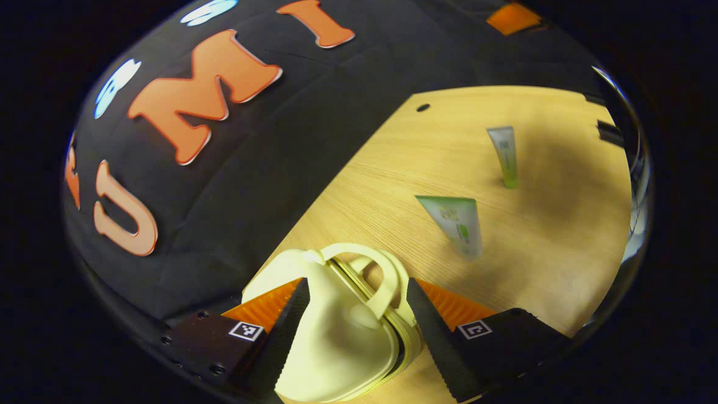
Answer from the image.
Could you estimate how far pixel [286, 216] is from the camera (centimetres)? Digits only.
62.4

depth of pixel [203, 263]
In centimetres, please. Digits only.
47.2

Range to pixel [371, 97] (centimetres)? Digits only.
56.3

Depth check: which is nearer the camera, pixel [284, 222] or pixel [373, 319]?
pixel [373, 319]

